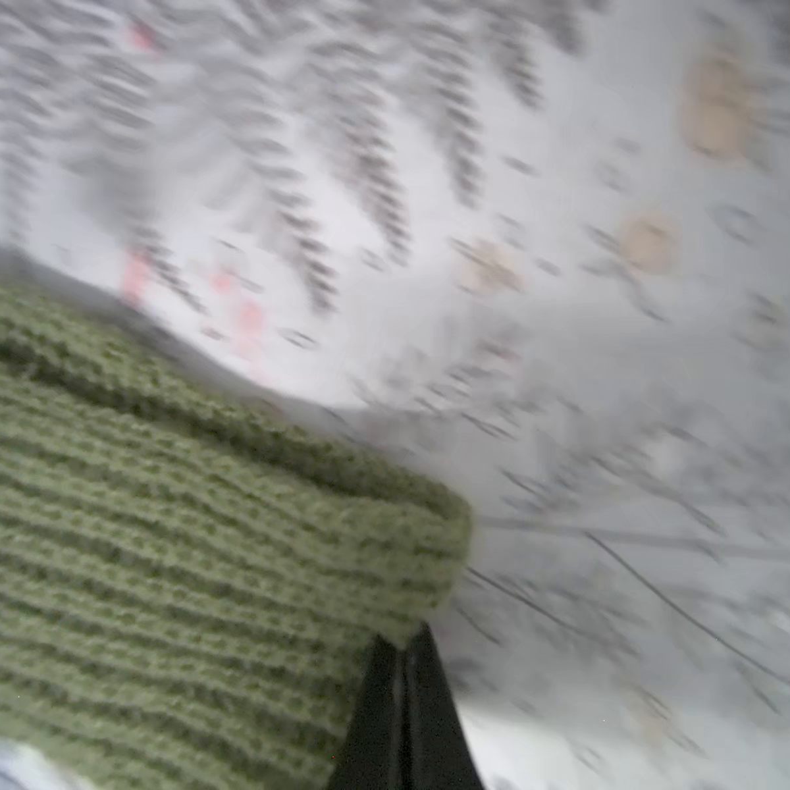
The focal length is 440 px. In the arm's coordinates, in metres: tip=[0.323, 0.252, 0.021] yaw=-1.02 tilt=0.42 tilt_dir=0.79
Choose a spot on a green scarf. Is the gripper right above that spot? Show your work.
Green scarf: at (116, 566)
Where the gripper would land: (409, 625)
Gap right in the picture: about -0.065 m
Gap up in the picture: about 0.014 m
Picture right, in the arm's axes = (cos(yaw), sin(yaw)) = (cos(-1.02), sin(-1.02)) = (0.523, -0.852)
Picture up, in the arm's axes = (-sin(yaw), cos(yaw)) = (0.852, 0.523)
Move = gap right * picture right + gap up * picture up = -0.065 * (0.523, -0.852) + 0.014 * (0.852, 0.523) = (-0.022, 0.063) m
Target = tip + move = (0.323, 0.252) + (-0.022, 0.063) = (0.301, 0.315) m
Distance to move = sqrt((-0.022)^2 + 0.063^2) = 0.067 m
Lined up (within 0.02 m)? 0.067 >= 0.02, so no
